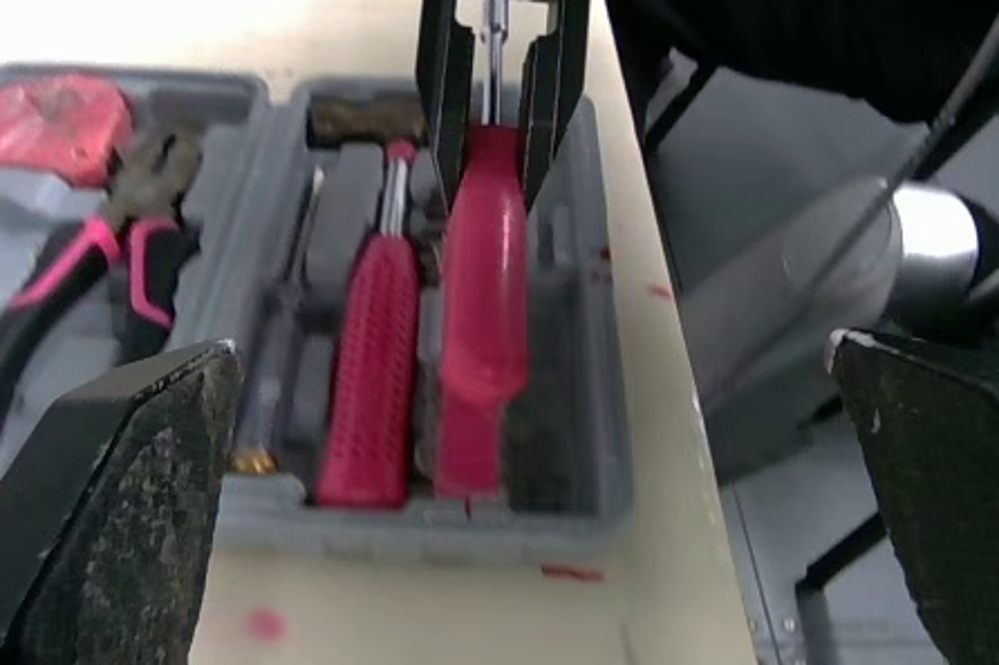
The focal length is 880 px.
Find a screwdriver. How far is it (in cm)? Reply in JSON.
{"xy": [361, 473], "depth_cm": 22.6}
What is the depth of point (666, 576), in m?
0.230
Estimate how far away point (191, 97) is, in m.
0.345
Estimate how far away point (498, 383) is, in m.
0.215
